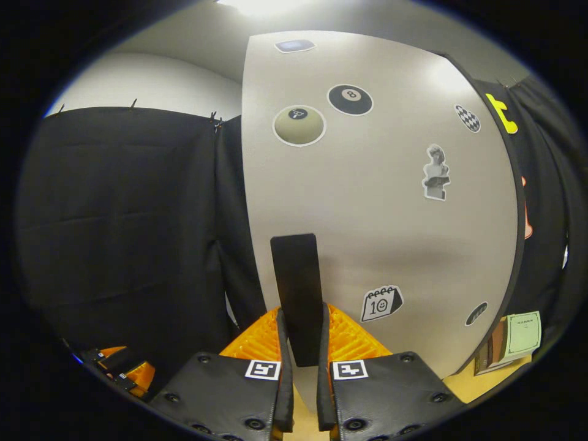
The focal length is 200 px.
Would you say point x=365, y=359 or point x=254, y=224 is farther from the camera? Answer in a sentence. Between point x=365, y=359 and point x=254, y=224, the more distant from the lens is point x=254, y=224.
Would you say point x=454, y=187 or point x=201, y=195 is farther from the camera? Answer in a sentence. Between point x=454, y=187 and point x=201, y=195, the more distant from the lens is point x=201, y=195.
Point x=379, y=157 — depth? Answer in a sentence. In this image, the depth of point x=379, y=157 is roughly 16 centimeters.
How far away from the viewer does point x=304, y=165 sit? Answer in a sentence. Looking through the camera, point x=304, y=165 is about 17 centimeters away.
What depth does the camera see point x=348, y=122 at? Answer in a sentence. Point x=348, y=122 has a depth from the camera of 16 centimeters.
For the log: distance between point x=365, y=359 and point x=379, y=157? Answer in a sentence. The direct distance between point x=365, y=359 and point x=379, y=157 works out to 17 centimeters.
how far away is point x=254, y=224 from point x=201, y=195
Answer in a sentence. Measured point to point, point x=201, y=195 and point x=254, y=224 are 48 centimeters apart.
